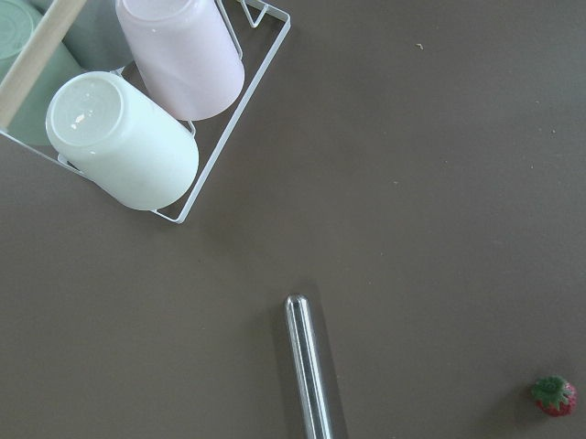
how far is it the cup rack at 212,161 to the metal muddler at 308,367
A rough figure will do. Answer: About 20 centimeters
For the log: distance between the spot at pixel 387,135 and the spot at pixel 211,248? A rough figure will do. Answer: About 20 centimeters
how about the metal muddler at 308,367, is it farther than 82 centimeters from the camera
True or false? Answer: False
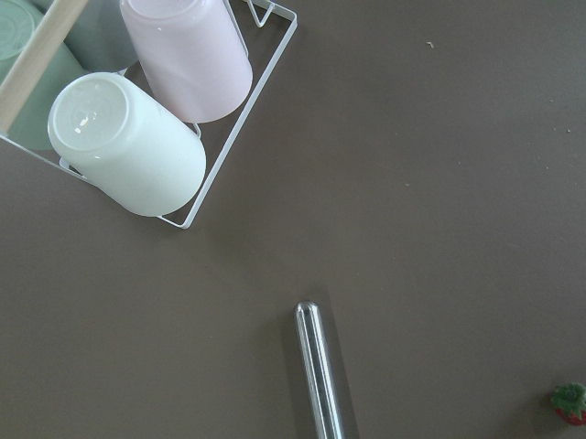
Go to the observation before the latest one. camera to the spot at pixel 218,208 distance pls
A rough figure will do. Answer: About 40 centimeters
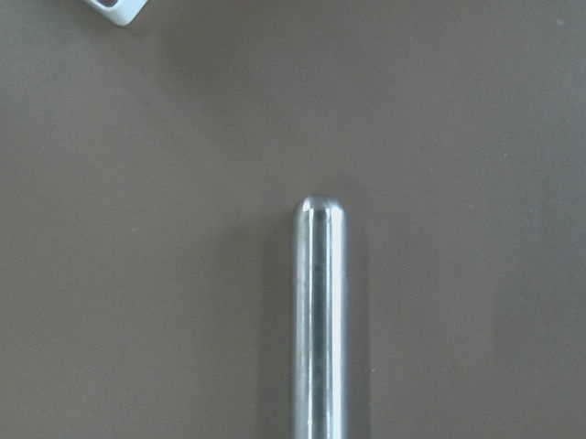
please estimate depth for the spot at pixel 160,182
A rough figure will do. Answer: About 20 centimeters
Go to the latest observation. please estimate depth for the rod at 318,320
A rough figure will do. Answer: About 18 centimeters
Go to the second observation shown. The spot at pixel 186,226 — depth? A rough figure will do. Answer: About 38 centimeters
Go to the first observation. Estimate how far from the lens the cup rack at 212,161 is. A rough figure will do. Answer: About 40 centimeters
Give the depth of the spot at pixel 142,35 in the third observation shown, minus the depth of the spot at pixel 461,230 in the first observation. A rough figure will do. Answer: -18 centimeters
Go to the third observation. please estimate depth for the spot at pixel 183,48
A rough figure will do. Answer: About 20 centimeters
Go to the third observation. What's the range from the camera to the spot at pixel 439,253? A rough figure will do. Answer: About 19 centimeters
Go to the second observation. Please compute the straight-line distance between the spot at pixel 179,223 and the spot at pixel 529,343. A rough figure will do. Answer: About 32 centimeters
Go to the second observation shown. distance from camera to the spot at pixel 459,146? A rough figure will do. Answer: About 39 centimeters
